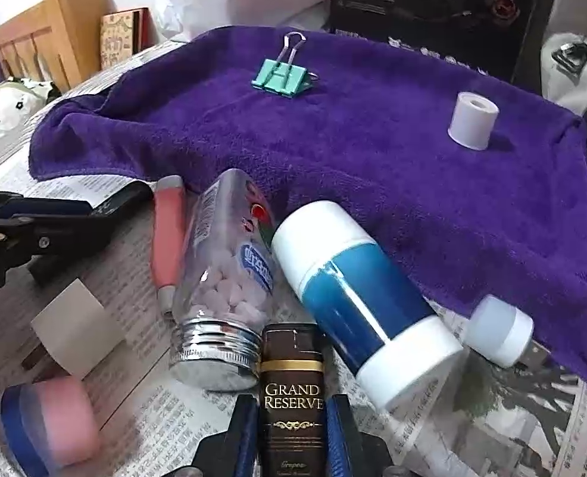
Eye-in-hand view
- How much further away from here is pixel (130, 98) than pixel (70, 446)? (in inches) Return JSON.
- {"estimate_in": 6.4}
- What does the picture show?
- A gripper holds a dark item labelled Grand Reserve above a newspaper-covered surface with bottles, small objects and a purple towel.
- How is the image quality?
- Fairly clear, slightly soft
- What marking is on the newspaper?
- Printed text and pictures
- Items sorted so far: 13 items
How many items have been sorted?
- 13 items have been sorted so far.
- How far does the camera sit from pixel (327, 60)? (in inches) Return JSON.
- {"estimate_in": 12.0}
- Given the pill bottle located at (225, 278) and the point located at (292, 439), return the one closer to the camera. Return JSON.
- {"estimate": "point located at (292, 439)"}
